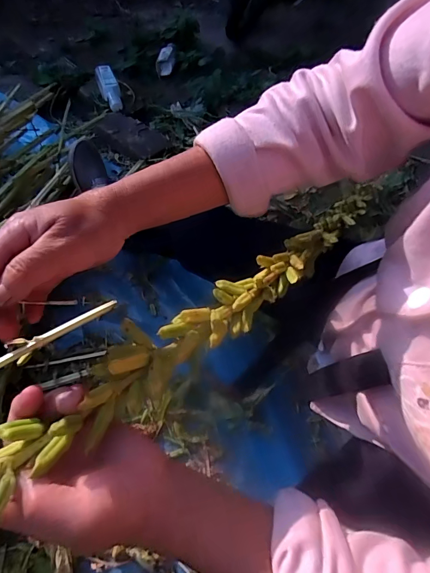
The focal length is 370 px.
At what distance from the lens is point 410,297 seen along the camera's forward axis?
28.0 centimetres

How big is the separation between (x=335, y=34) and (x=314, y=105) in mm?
1736

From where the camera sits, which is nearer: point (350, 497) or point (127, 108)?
point (350, 497)

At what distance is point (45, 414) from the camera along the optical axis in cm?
22.5

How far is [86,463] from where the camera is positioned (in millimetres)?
223

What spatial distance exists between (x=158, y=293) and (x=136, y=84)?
905 millimetres

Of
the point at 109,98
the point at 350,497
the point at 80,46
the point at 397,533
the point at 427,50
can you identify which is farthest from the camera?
the point at 80,46

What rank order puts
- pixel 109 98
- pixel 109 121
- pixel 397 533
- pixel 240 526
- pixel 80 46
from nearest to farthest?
pixel 240 526 < pixel 397 533 < pixel 109 121 < pixel 109 98 < pixel 80 46

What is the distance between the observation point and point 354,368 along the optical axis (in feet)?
1.276

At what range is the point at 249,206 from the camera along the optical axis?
29.6cm

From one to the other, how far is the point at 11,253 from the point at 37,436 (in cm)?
10.6

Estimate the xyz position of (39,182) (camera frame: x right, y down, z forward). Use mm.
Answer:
(-380, -227, 727)

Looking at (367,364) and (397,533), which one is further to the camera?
(367,364)

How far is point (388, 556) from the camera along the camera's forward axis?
26.6 centimetres

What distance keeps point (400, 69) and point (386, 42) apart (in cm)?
2.4

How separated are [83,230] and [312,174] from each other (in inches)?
7.19

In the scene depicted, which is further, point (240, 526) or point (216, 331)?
point (216, 331)

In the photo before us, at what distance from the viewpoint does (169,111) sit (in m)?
1.152

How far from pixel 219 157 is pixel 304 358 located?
0.496 meters

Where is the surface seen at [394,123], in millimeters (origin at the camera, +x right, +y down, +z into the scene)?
(116, -109, 243)

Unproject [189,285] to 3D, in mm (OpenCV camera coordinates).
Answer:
(-57, -9, 765)

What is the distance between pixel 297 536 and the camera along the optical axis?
0.804ft

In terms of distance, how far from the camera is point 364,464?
380mm
